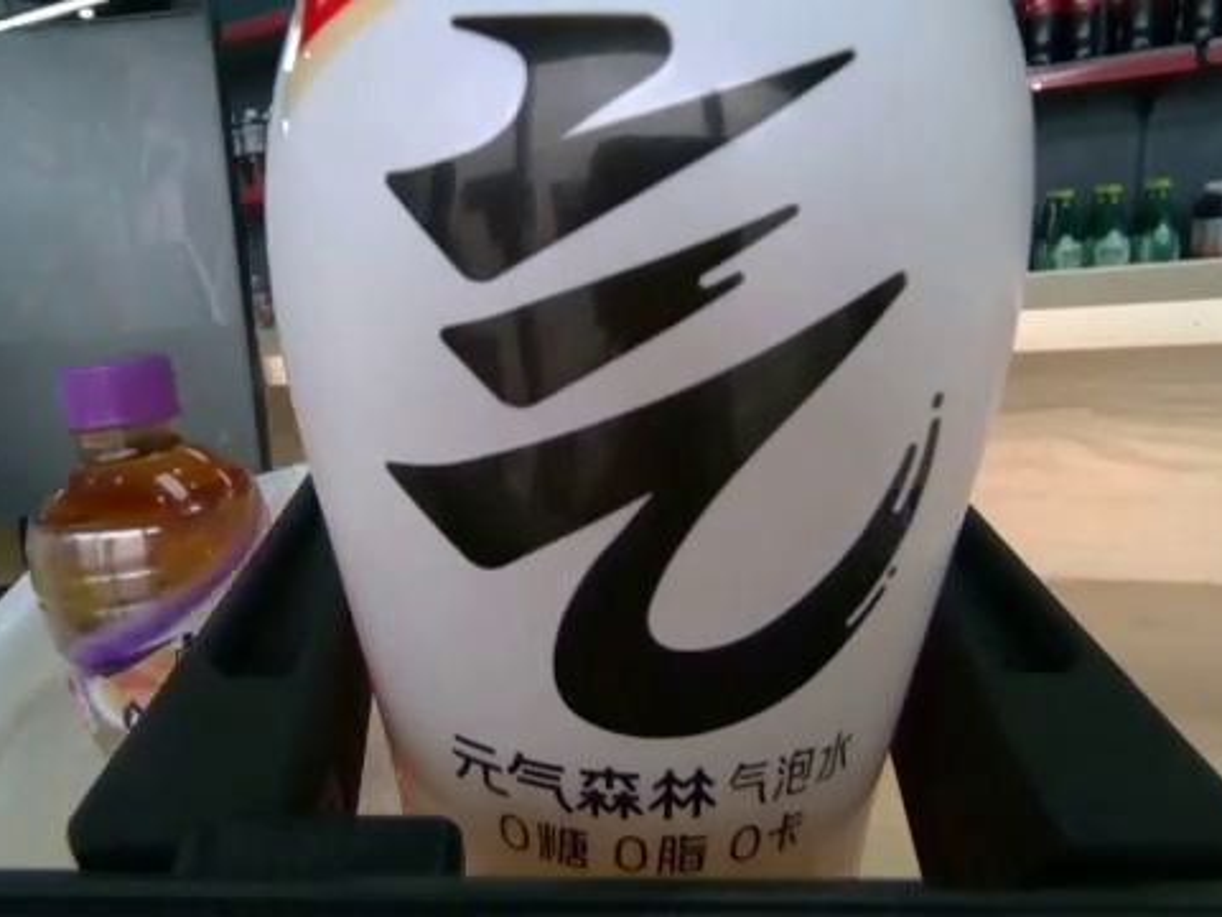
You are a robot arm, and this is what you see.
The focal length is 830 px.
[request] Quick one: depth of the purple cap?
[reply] 8.9 inches
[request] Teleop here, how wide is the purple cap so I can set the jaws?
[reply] 0.7 inches
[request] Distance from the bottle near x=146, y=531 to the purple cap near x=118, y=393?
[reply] 1.6 inches
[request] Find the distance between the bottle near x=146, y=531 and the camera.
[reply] 8.6 inches
